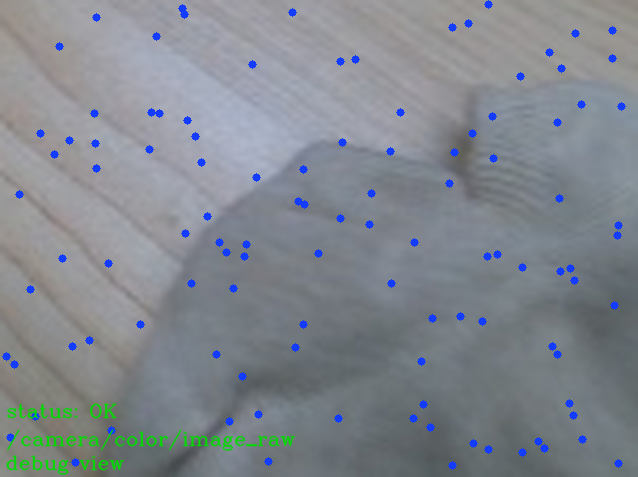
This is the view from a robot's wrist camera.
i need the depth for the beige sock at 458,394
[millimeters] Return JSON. {"result_mm": 136}
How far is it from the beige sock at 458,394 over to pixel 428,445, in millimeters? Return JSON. {"result_mm": 9}
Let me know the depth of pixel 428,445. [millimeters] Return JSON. {"result_mm": 132}
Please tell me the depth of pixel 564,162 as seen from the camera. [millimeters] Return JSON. {"result_mm": 159}
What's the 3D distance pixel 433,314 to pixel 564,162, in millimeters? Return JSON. {"result_mm": 36}
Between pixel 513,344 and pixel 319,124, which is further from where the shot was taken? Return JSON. {"result": "pixel 319,124"}
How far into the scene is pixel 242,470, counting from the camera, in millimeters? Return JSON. {"result_mm": 133}
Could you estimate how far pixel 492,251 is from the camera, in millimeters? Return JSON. {"result_mm": 149}
